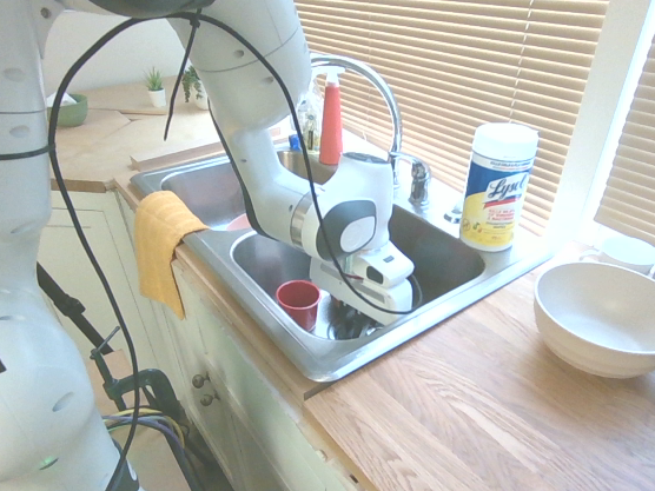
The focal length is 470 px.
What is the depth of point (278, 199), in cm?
62.0
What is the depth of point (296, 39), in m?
0.416
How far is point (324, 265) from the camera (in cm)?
78.7
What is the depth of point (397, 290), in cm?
69.1
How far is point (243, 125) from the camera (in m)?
0.468
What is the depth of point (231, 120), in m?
0.473
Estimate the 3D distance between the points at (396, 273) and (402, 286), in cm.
2.9
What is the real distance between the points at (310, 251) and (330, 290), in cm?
19.5
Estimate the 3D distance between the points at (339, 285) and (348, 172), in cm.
21.8
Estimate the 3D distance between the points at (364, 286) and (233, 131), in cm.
32.4
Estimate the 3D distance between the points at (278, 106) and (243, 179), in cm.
18.4
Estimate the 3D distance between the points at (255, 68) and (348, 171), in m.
0.232
